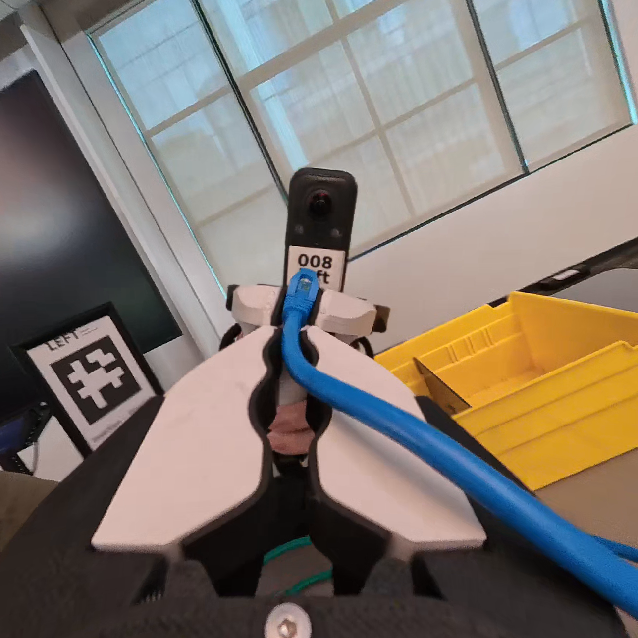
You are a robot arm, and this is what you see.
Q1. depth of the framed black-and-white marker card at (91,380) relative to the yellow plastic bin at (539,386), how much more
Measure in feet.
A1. 1.7 feet.

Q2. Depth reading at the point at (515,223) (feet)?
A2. 9.5 feet.

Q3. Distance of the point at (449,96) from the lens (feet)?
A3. 9.3 feet.

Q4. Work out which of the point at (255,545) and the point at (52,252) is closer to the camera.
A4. The point at (255,545).

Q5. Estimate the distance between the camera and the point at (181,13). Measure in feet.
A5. 8.8 feet.

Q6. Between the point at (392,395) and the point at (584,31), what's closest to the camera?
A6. The point at (392,395).

